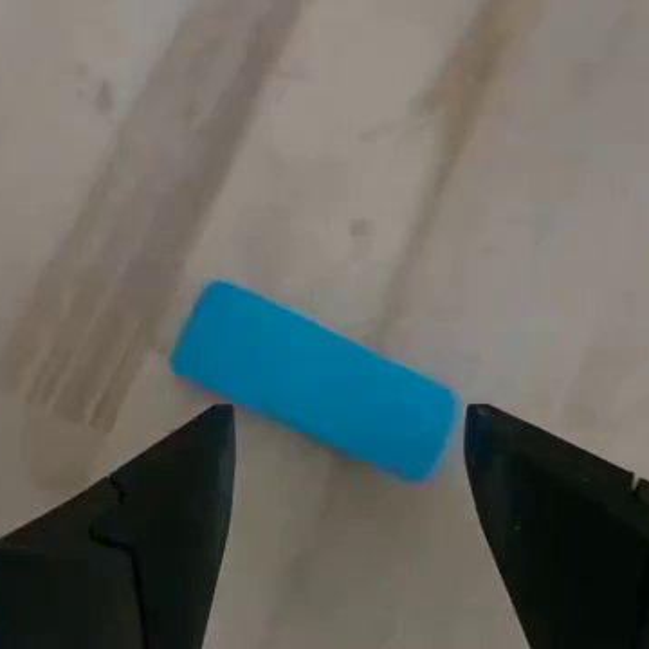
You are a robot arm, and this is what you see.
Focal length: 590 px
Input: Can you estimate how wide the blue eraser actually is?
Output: 2.1 cm.
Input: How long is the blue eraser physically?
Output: 6.1 cm.
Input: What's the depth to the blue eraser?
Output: 12.2 cm.
